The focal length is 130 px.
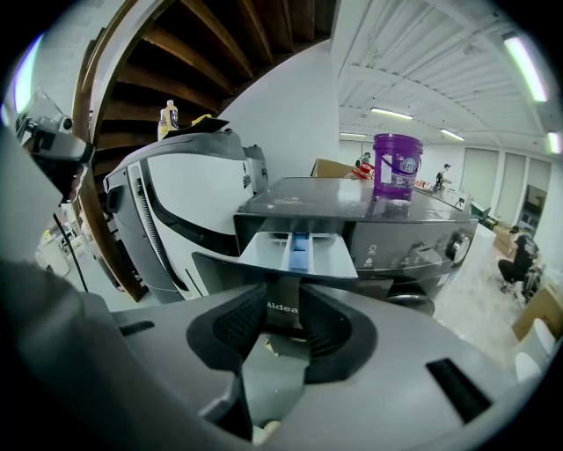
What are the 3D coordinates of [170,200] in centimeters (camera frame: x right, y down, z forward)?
(-36.9, -7.1, 35.4)

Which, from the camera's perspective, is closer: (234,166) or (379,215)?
(379,215)

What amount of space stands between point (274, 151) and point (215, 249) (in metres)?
1.328

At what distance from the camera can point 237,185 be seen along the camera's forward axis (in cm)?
50.4

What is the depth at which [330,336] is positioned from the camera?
0.231ft

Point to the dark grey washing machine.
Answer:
(413, 233)

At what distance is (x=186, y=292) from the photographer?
1.620ft

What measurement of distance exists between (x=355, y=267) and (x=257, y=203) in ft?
0.732

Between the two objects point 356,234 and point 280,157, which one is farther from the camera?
point 280,157

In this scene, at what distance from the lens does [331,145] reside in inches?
53.42

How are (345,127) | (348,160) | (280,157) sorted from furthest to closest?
(348,160) → (345,127) → (280,157)

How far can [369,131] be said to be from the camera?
385.4cm

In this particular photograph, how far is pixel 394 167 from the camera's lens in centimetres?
31.0

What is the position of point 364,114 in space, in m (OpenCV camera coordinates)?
(2.457, -3.271, 2.979)

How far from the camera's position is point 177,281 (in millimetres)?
457

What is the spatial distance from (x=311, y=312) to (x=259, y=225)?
0.161 meters

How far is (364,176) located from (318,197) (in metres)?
0.607

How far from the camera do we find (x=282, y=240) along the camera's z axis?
0.727ft
